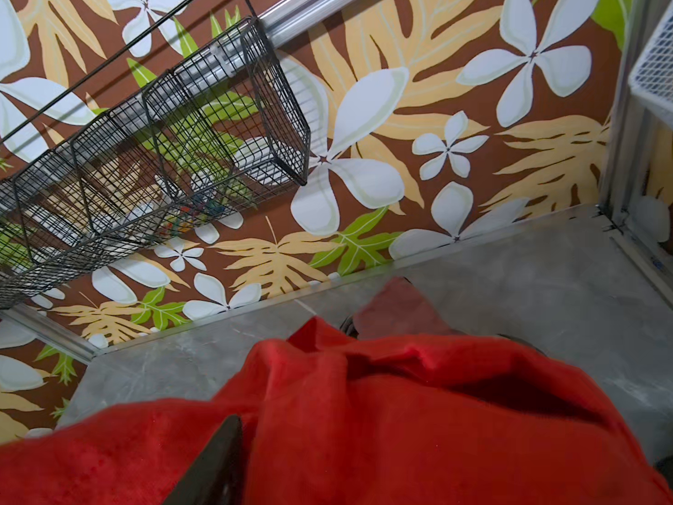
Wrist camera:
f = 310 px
Q1. Who's closer to the camera, the point at (x=367, y=56) or the point at (x=105, y=200)?
A1. The point at (x=367, y=56) is closer.

Q2. Would you say the point at (x=452, y=297) is behind the point at (x=397, y=415), depth-wise, from the camera's view?
A2. yes

Q3. Tell me: the point at (x=469, y=492) or the point at (x=595, y=184), which is nearer the camera?
A3. The point at (x=469, y=492) is closer.

